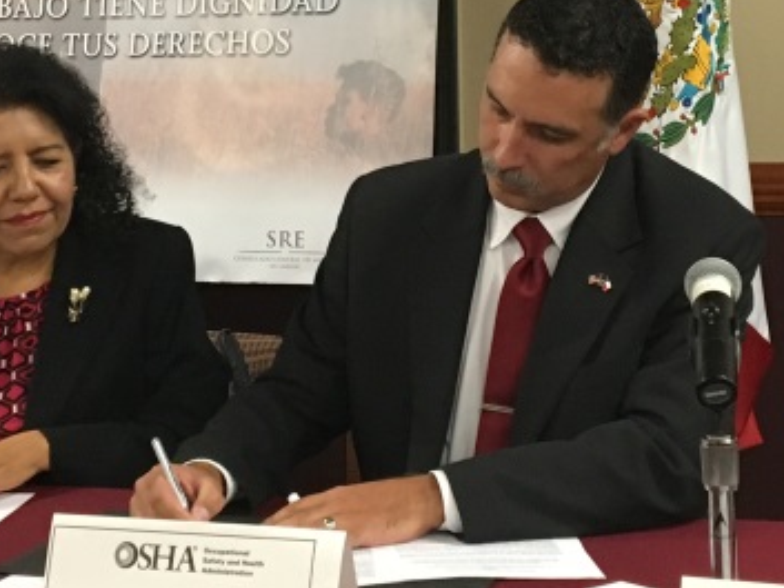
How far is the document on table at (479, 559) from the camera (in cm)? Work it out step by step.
Edges: (354, 561), (589, 554)
Actual size across the line of sight ≈ 25.4 cm
Size in the image = √((589 - 354)² + (561 - 554)²) = 235 px
Focal length ≈ 1790 px
Depth = focal length · actual size / size in the image = 1790 · 25.4 / 235 = 193.5 cm
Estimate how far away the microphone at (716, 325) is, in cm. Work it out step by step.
Edges: (713, 257), (713, 411)
Actual size across the line of sight ≈ 13.5 cm
Size in the image = 411 - 257 = 154 px
Depth = focal length · actual size / size in the image = 1790 · 13.5 / 154 = 156.9 cm
